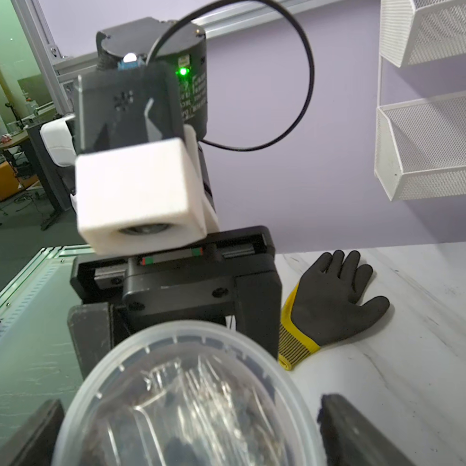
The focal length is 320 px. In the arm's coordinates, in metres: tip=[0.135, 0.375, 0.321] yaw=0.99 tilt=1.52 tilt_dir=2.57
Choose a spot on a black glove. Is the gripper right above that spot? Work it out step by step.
Black glove: pixel (331, 299)
Going straight down, the gripper lands at: (191, 413)
Offset right in the image ≈ 0.158 m
Offset up in the image ≈ 0.318 m
Image right, in the arm's axes = (cos(yaw), sin(yaw)) = (cos(0.99), sin(0.99)) = (0.549, 0.836)
Image up, in the arm's axes = (-sin(yaw), cos(yaw)) = (-0.836, 0.549)
Move = offset right · image right + offset up · image up = 0.158 · (0.549, 0.836) + 0.318 · (-0.836, 0.549) = (-0.179, 0.307) m
New position = tip + move = (0.135, 0.375) + (-0.179, 0.307) = (-0.044, 0.682) m
Distance to move = √((-0.179)² + 0.307²) = 0.355 m
Lined up (within 0.02 m)? 0.355 ≥ 0.02, so no
